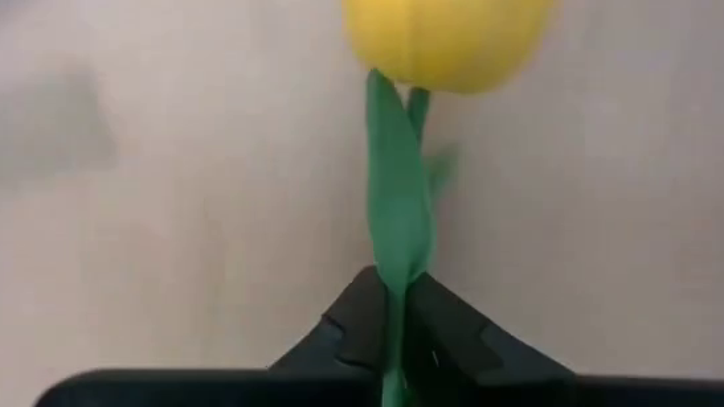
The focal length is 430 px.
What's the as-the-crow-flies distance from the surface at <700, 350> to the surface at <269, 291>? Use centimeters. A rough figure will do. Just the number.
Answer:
12
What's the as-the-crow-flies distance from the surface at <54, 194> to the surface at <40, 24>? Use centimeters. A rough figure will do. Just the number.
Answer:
5
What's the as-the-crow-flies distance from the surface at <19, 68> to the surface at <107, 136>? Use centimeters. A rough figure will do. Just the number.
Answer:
3
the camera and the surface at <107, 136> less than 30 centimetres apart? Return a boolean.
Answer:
true
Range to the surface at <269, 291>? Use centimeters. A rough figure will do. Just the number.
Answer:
12
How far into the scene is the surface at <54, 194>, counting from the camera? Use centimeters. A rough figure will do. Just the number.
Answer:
13
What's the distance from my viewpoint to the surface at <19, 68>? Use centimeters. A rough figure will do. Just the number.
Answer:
12
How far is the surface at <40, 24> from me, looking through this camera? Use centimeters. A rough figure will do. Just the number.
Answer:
12
